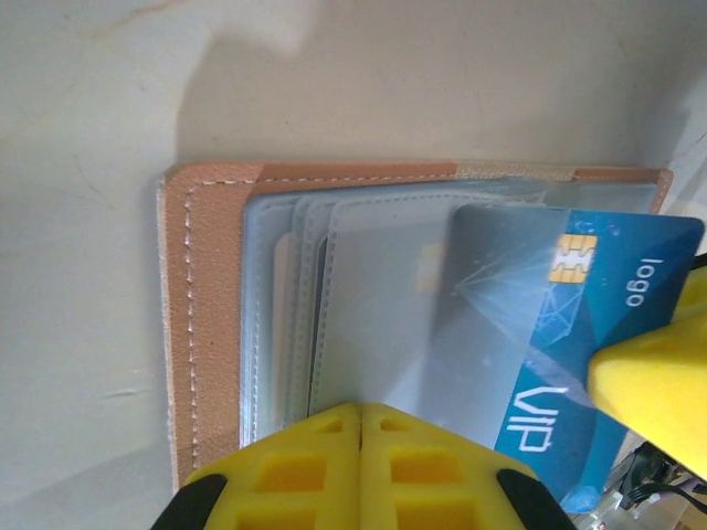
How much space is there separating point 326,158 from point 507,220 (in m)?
0.042

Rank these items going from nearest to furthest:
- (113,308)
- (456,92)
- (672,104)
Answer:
(113,308) → (456,92) → (672,104)

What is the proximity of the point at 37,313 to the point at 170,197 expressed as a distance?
25mm

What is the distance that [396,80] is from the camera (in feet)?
0.255

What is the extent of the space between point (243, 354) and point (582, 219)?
0.072m

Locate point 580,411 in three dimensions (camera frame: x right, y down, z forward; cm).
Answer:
(5.6, 3.6, 10.6)

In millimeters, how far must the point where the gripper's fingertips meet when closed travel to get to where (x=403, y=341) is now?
20

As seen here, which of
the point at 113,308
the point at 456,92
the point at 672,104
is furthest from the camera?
the point at 672,104

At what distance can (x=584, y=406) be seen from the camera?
106mm

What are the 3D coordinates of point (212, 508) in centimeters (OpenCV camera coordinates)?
(-1.8, 3.2, 5.6)

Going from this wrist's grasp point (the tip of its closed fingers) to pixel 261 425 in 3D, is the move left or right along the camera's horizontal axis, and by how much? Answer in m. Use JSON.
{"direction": "left", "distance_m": 0.020}

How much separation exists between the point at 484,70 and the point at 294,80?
0.140 ft

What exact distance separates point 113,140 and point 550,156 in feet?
0.328

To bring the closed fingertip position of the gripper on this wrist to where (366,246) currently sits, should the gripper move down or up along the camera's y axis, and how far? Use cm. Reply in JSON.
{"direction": "up", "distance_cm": 3.8}

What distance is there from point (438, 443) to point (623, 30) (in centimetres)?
11.0

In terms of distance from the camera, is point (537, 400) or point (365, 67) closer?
point (365, 67)

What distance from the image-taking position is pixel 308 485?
72mm

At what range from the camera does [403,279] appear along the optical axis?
0.088 metres

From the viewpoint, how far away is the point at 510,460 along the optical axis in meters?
0.067

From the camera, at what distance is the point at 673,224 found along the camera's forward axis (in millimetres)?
90

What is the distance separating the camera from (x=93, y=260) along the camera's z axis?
6.2cm

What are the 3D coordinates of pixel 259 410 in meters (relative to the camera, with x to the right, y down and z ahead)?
(-0.019, 0.028, 0.084)

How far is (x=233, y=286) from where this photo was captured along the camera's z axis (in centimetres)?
7.2

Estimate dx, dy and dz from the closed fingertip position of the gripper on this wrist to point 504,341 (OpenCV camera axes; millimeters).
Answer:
(34, -17, 9)

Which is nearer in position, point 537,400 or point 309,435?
point 309,435

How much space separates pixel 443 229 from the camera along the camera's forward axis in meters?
0.090

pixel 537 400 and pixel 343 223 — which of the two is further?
pixel 537 400
